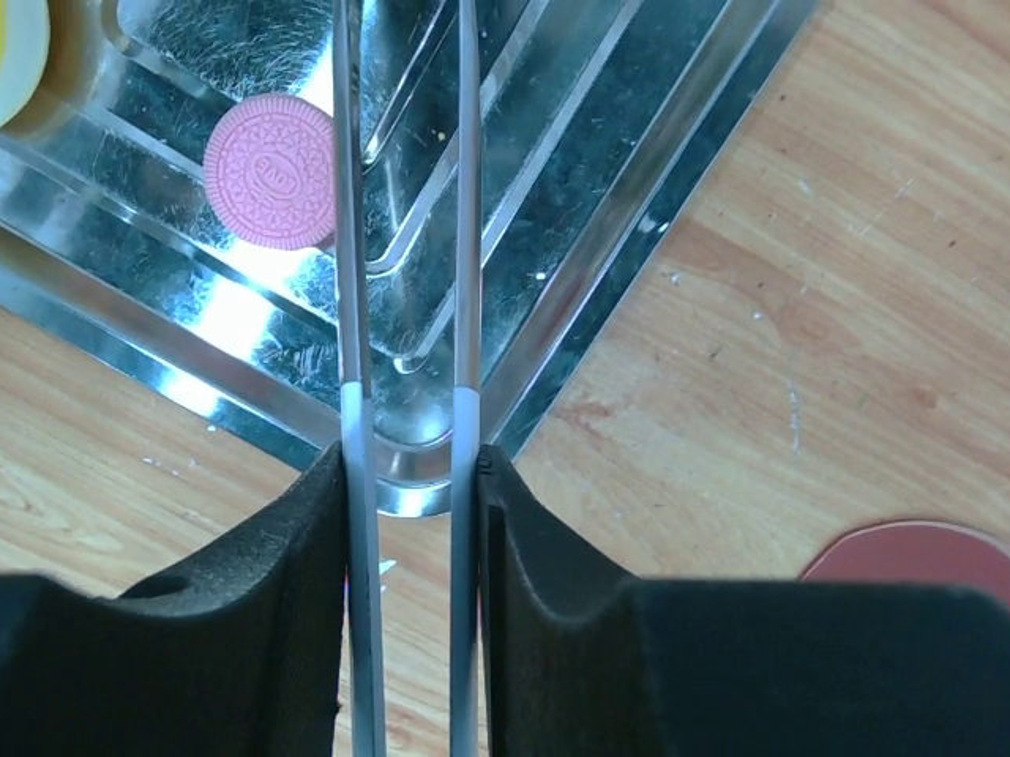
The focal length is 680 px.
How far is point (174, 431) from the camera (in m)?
0.229
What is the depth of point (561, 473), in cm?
23.0
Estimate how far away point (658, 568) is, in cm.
23.8
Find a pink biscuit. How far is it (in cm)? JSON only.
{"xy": [269, 149], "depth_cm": 19.6}
